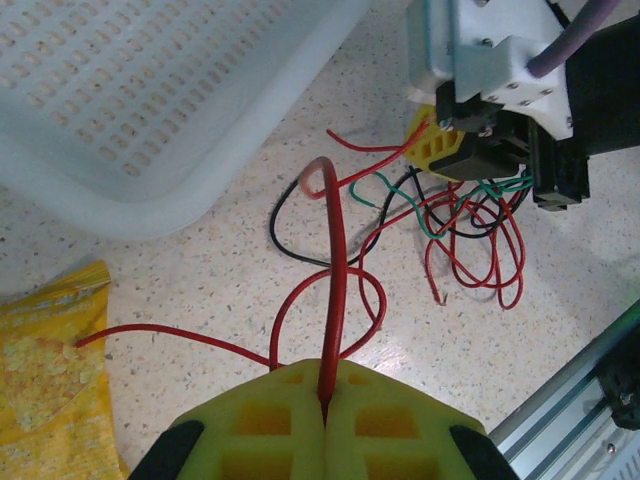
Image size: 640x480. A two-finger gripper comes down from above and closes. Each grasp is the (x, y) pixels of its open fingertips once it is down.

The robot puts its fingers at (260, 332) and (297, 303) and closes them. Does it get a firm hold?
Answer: No

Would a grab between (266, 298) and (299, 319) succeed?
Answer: Yes

